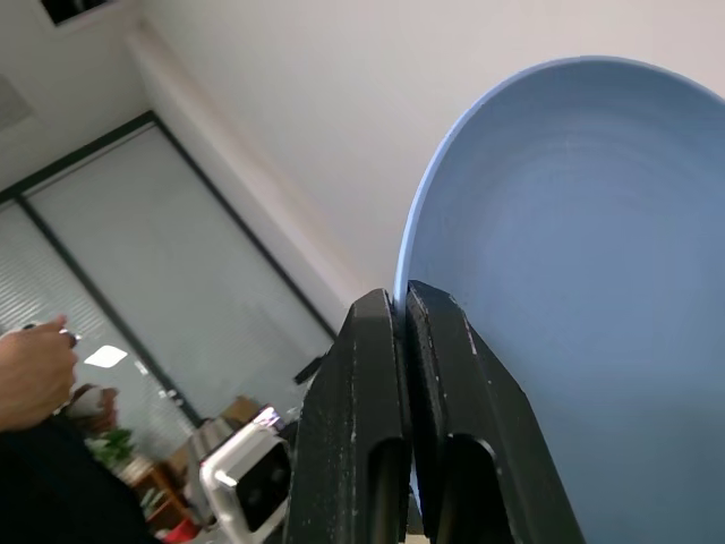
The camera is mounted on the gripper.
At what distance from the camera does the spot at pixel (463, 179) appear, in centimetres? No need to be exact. The depth of the spot at pixel (463, 179) is 12 cm.
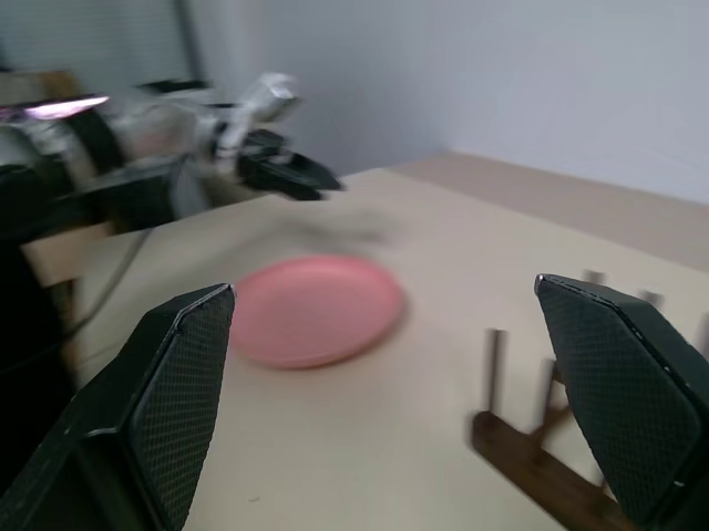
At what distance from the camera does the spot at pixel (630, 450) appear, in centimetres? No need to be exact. The depth of the spot at pixel (630, 450) is 7 cm.
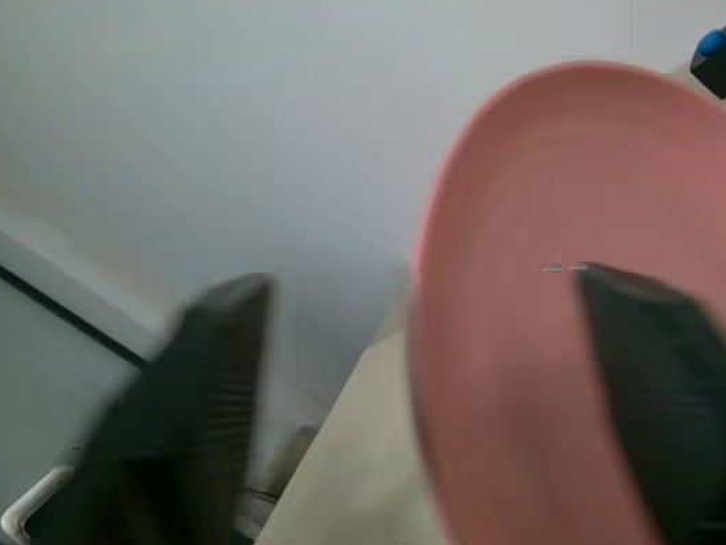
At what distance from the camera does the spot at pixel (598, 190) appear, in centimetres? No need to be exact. The depth of the spot at pixel (598, 190) is 16 cm.
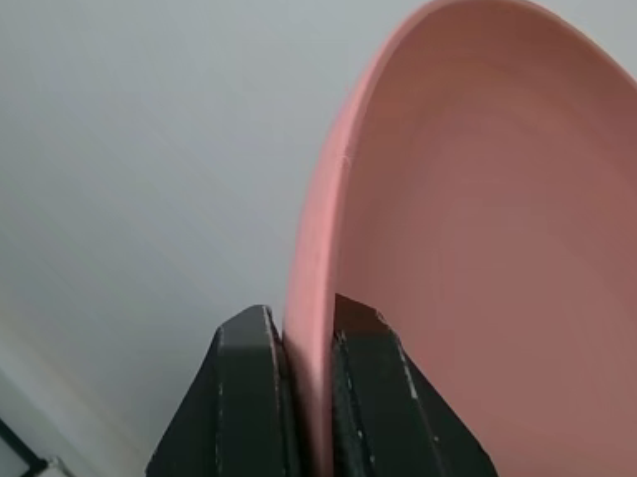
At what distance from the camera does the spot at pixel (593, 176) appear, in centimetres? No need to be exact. The depth of the spot at pixel (593, 176) is 20 cm.
